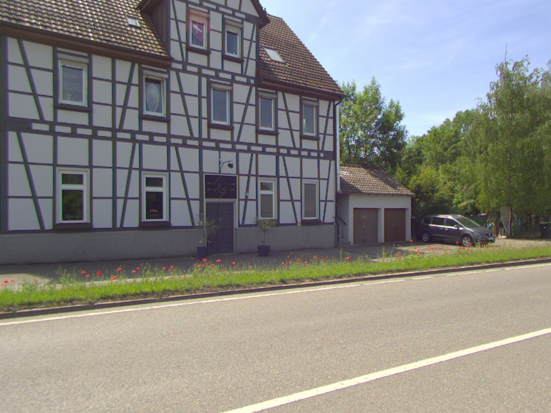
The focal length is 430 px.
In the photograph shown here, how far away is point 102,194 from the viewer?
16816 millimetres

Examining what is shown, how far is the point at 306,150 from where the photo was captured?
23.0 m

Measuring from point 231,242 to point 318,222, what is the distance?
5.41m

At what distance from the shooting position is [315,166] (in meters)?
23.4

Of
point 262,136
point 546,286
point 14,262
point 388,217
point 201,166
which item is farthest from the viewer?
point 388,217

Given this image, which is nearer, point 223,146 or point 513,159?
point 223,146

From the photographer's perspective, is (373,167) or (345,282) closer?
(345,282)

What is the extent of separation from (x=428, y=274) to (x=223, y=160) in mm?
12463

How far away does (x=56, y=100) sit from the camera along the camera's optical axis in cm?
1582

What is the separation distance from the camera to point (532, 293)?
24.8ft

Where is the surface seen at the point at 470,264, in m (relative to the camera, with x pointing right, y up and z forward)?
(5.11, -1.46, 11.14)

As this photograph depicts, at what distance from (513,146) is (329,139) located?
15.7 m

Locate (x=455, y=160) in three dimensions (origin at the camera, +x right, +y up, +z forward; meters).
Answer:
(24.08, 5.86, 57.05)

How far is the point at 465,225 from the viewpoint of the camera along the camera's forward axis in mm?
25020

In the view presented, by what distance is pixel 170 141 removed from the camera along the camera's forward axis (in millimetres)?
18549

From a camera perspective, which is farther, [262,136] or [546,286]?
[262,136]

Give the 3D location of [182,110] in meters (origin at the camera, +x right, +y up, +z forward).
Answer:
(-4.12, 4.09, 18.96)

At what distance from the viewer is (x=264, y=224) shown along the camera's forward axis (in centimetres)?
1920

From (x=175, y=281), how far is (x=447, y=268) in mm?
6860

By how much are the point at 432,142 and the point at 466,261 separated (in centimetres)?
5878

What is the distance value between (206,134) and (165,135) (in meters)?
2.04

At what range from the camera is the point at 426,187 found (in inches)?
1131

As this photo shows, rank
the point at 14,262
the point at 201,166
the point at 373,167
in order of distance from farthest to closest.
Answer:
1. the point at 373,167
2. the point at 201,166
3. the point at 14,262
